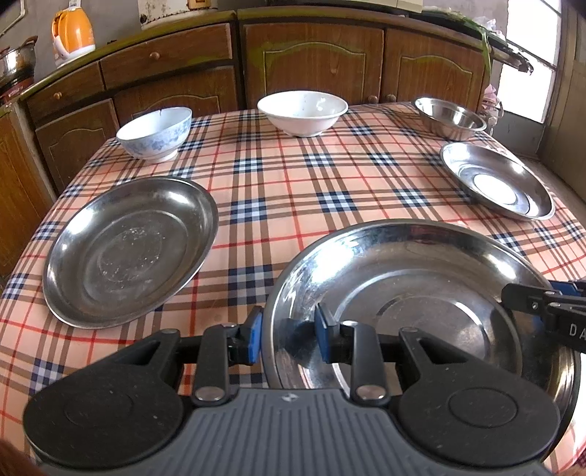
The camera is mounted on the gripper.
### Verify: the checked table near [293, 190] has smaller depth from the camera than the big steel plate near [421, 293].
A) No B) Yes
A

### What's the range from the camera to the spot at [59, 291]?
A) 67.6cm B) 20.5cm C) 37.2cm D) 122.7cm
B

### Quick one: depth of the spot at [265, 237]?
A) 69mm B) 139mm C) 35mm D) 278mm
D

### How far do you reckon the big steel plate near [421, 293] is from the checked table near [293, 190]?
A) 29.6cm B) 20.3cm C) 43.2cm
B

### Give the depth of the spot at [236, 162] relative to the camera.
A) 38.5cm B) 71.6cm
A

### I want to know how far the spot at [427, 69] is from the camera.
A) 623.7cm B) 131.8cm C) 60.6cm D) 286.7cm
C

